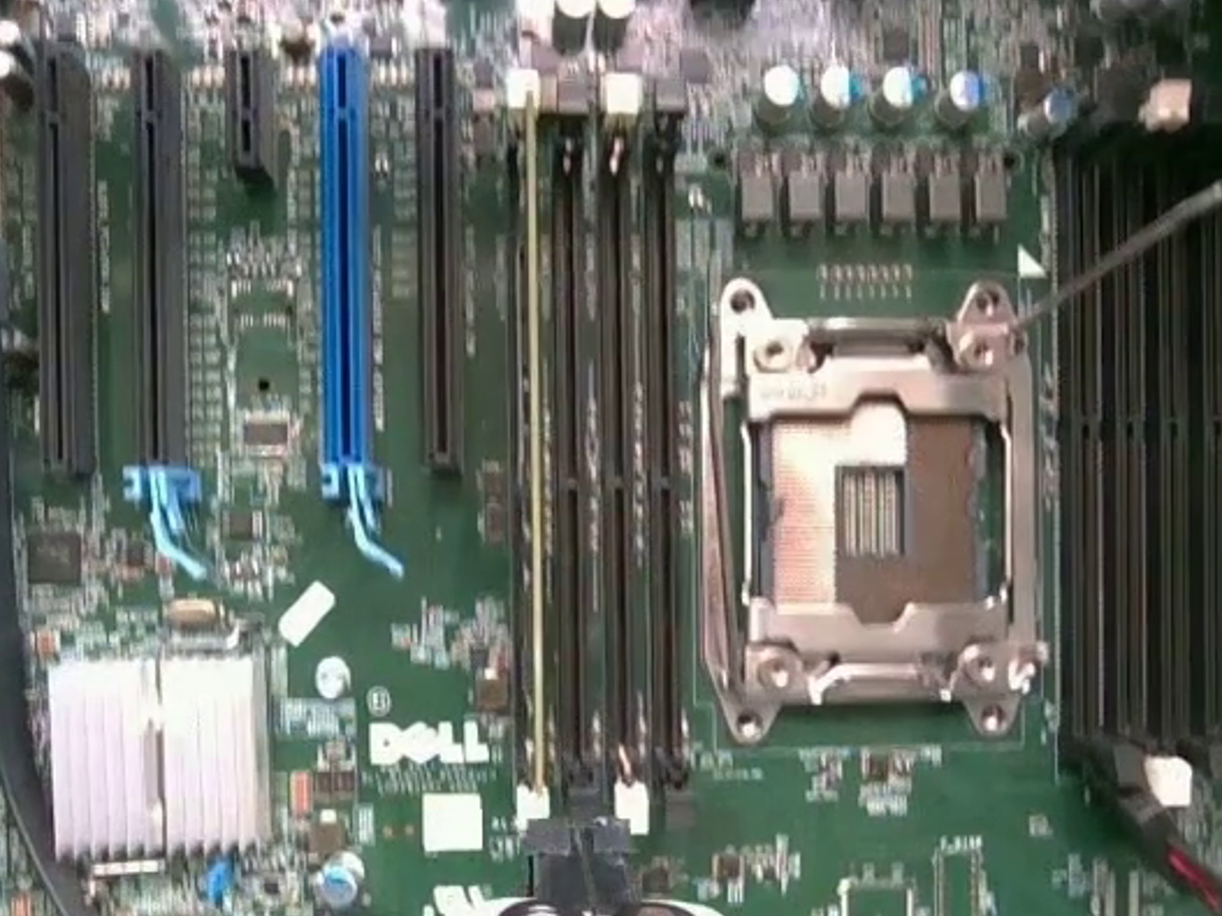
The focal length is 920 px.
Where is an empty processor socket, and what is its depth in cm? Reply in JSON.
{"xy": [866, 513], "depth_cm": 20.2}
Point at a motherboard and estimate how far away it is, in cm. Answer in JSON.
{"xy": [381, 666], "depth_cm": 20.2}
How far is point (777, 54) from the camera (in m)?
0.203
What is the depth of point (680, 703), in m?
0.201
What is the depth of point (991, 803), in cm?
20.6
